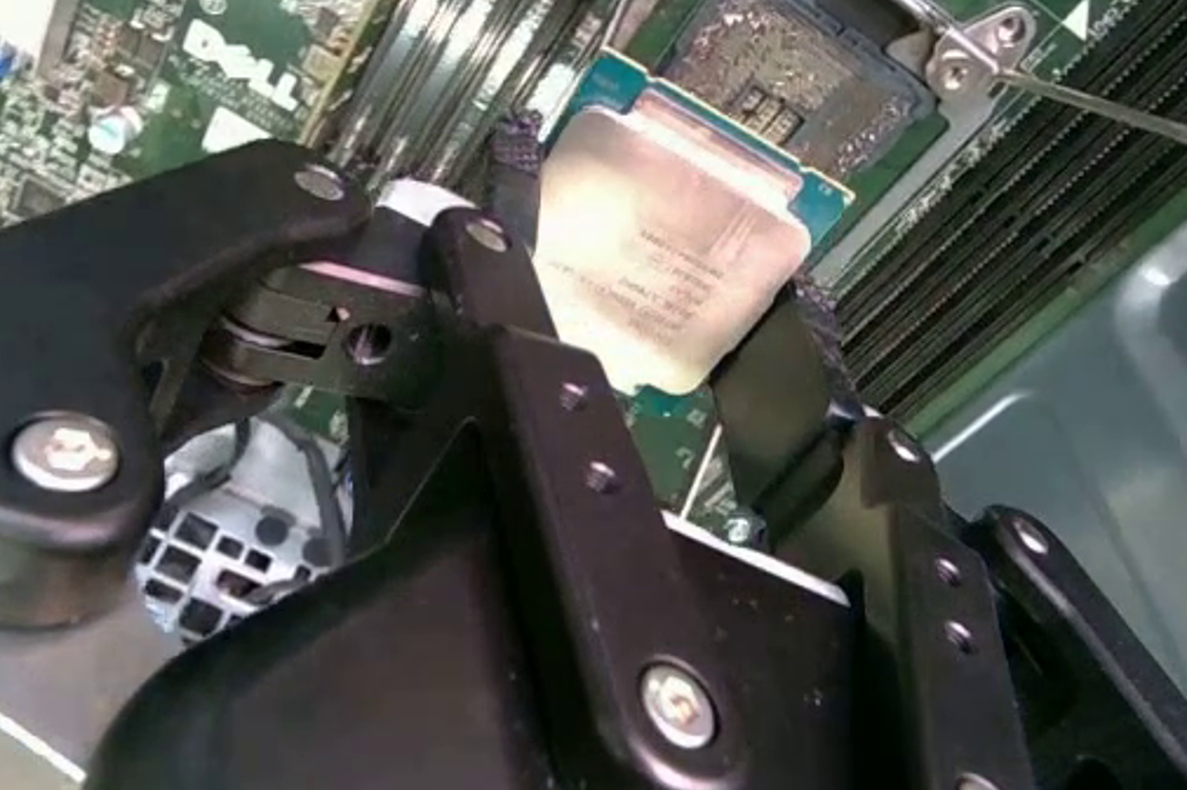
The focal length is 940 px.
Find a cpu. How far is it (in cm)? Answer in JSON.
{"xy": [668, 238], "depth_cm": 14.4}
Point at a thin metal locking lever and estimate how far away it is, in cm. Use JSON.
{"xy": [1110, 109], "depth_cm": 15.4}
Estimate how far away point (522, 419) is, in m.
0.080
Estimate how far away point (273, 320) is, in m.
0.099
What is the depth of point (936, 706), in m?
0.075
